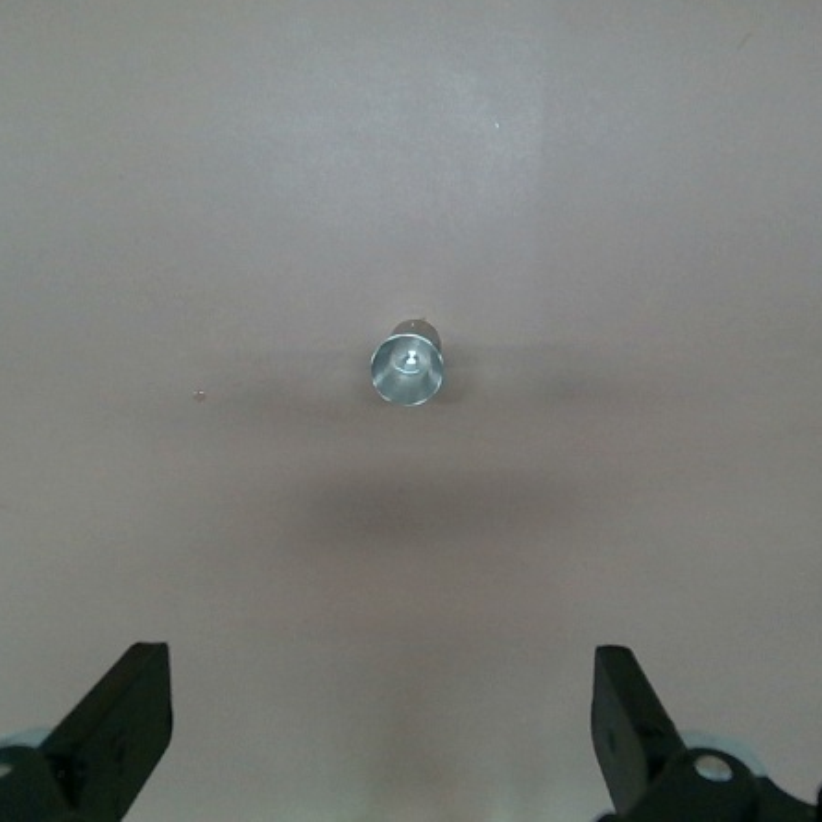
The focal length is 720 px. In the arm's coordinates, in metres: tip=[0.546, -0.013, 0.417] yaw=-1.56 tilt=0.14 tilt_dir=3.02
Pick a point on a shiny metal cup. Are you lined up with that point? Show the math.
Shiny metal cup: at (407, 361)
Where the gripper would land: (424, 371)
Offset right in the picture ≈ -0.011 m
Offset up in the picture ≈ 0.006 m
Picture right, in the arm's axes = (cos(yaw), sin(yaw)) = (cos(-1.56), sin(-1.56)) = (0.011, -1.000)
Picture up, in the arm's axes = (-sin(yaw), cos(yaw)) = (1.000, 0.011)
Move = offset right × picture right + offset up × picture up = -0.011 × (0.011, -1.000) + 0.006 × (1.000, 0.011) = (0.006, 0.011) m
Goal = tip + move = (0.546, -0.013) + (0.006, 0.011) = (0.552, -0.002) m
Length of the move = √(0.006² + 0.011²) = 0.013 m
Lined up (within 0.02 m)? 0.013 < 0.02, so yes
